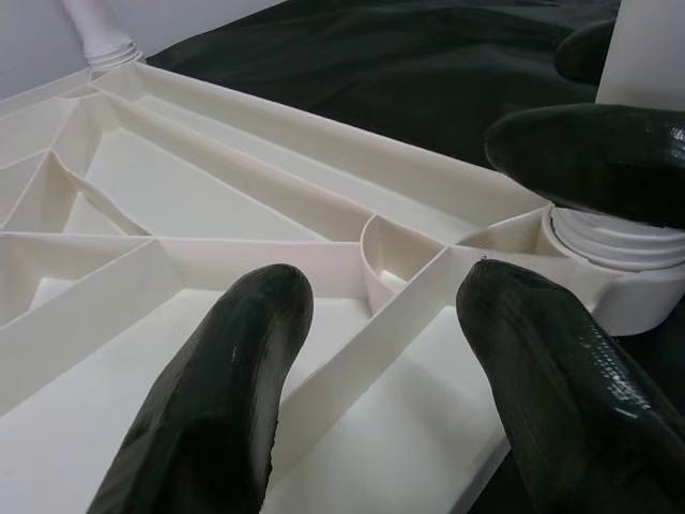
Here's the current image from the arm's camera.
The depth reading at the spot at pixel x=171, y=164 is 29.7 cm.
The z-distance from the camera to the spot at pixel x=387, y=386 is 15.1 cm.
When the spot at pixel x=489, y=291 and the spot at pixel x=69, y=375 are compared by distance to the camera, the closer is the spot at pixel x=489, y=291.
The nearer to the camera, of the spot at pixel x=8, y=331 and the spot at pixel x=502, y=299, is the spot at pixel x=502, y=299.
